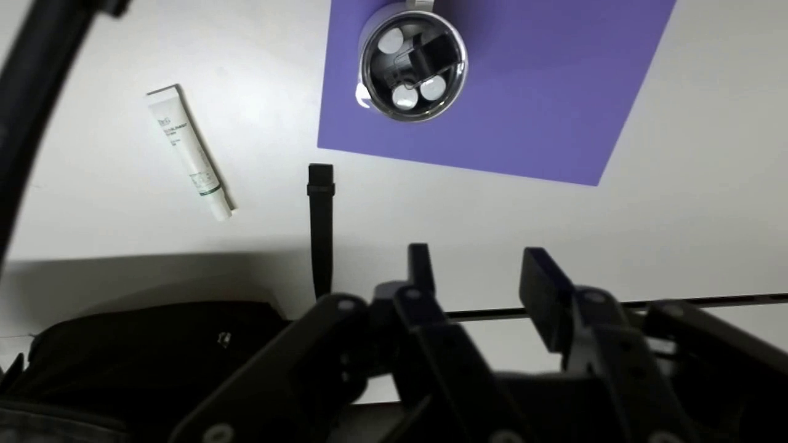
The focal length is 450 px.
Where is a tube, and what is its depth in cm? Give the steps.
Pixel: (165, 105)
Edge pixels: (159, 89), (218, 220)
Span in the image = sqrt((218 - 159)^2 + (220 - 89)^2) = 144 px
Physical span: about 14.2 cm
Depth = focal length * physical span / span in the image = 450 * 14.2 / 144 = 44.4 cm
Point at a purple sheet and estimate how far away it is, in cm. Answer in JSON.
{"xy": [559, 51], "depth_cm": 45.3}
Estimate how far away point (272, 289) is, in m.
0.566
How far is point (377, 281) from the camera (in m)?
0.575
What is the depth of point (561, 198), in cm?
53.8
